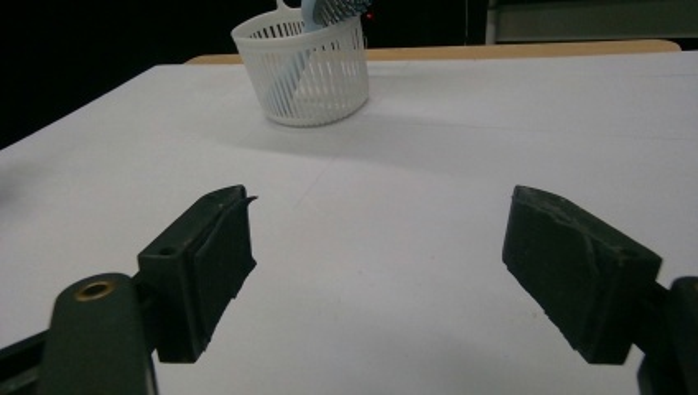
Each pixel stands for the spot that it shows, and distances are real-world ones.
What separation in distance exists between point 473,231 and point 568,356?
0.278ft

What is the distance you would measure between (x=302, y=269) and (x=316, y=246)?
0.066 ft

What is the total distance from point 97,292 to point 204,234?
2.1 cm

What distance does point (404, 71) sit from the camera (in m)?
0.439

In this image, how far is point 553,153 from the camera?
26.7cm

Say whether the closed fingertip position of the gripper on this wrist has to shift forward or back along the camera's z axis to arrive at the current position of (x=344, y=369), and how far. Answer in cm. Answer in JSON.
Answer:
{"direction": "forward", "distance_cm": 6.5}

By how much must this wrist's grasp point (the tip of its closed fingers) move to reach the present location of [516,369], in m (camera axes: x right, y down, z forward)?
(0.068, 0.073, 0.051)

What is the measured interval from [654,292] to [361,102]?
33.7cm

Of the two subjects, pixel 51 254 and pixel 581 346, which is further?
pixel 51 254

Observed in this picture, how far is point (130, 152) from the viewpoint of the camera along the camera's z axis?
418 millimetres

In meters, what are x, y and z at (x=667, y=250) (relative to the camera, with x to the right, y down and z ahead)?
(0.171, 0.029, 0.190)

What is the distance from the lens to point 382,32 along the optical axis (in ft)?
5.625

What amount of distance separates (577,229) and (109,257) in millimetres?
315

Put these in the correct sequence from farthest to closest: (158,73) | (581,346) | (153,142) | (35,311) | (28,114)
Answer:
(28,114)
(158,73)
(153,142)
(35,311)
(581,346)

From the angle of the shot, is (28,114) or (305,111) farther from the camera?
(28,114)

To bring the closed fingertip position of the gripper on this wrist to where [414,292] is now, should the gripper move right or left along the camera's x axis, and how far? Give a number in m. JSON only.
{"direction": "right", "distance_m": 0.028}

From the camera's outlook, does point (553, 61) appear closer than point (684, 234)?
No

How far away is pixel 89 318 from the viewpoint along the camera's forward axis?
0.056 metres

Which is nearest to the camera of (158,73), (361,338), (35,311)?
(361,338)

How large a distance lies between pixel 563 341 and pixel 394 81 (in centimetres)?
33.0

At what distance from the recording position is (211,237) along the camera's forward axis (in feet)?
0.248

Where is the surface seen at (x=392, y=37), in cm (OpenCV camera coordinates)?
(21.2, -76.8, 171.1)

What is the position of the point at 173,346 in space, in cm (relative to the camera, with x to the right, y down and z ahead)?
(-3.5, 3.0, 7.1)

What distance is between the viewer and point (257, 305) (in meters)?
0.217

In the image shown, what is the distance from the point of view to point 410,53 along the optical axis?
531mm

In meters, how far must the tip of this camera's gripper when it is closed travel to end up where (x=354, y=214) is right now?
0.148

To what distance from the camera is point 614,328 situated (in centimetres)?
6.9
